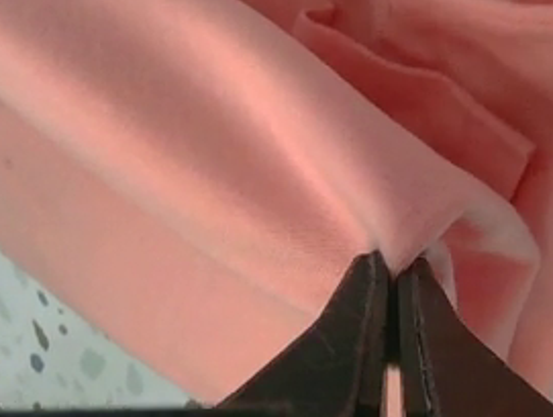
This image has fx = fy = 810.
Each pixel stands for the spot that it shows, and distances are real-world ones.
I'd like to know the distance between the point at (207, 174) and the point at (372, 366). Just about 2.9 inches.
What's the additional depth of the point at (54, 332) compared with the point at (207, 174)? About 12.4 inches.
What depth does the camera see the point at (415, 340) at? 3.9 inches or so.
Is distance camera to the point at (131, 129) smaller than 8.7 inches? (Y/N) Y
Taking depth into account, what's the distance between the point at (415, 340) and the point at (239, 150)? It comes to 2.7 inches.
